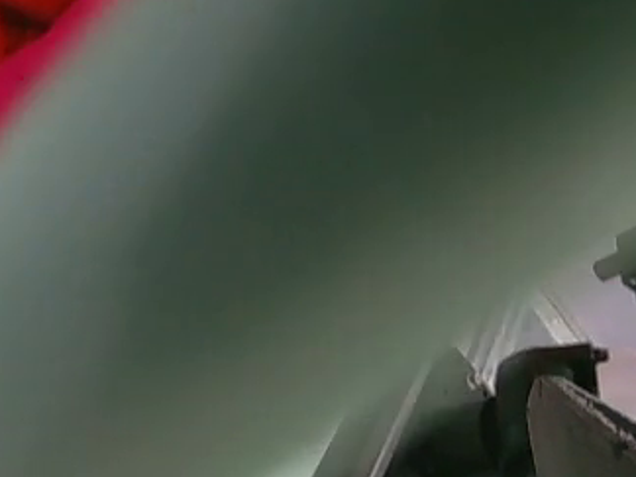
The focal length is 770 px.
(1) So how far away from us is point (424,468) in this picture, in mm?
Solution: The camera is 539 millimetres from point (424,468).
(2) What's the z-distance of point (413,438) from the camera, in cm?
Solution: 55.0 centimetres or so.
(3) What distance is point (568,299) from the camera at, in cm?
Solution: Estimated at 82.0 centimetres.
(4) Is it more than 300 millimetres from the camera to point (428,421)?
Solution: Yes
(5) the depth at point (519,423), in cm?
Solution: Approximately 49.3 centimetres.
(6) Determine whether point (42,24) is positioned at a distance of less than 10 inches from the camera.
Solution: No
